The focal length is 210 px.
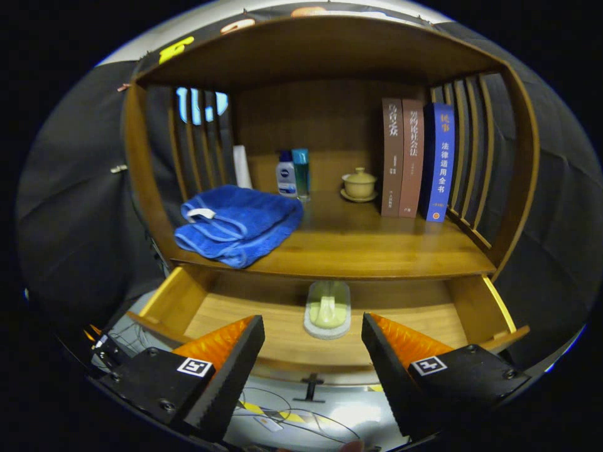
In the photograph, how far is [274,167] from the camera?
55.2 centimetres

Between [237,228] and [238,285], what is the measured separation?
6.66 inches

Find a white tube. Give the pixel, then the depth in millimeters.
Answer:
(242, 166), 474 millimeters

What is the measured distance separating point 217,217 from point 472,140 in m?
0.473

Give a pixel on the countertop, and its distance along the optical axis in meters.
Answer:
(373,248), 0.300 meters

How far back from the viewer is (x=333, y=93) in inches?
16.22

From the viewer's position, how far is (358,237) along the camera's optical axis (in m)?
0.332

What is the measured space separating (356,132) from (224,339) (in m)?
0.533

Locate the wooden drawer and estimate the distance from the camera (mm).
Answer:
(474, 307), 209 mm

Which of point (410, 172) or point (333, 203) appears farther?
point (333, 203)

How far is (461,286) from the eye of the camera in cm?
25.9

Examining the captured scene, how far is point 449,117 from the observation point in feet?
0.784

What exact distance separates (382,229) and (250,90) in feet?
1.753

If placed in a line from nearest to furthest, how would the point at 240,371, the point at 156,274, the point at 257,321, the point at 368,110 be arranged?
the point at 240,371 → the point at 257,321 → the point at 368,110 → the point at 156,274

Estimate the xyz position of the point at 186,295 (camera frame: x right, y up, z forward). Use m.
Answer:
(-0.212, -0.141, 0.311)

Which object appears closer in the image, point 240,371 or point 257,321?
point 240,371

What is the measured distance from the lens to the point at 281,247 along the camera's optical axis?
32.4 centimetres

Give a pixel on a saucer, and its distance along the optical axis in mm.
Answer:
(359, 199), 457 mm

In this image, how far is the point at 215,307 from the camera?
33.9 centimetres

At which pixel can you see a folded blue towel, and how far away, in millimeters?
(236,224), 290 millimeters

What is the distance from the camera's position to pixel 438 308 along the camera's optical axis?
274 mm

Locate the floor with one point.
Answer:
[298,414]

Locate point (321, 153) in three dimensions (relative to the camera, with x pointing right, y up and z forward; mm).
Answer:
(51, 218, 506)
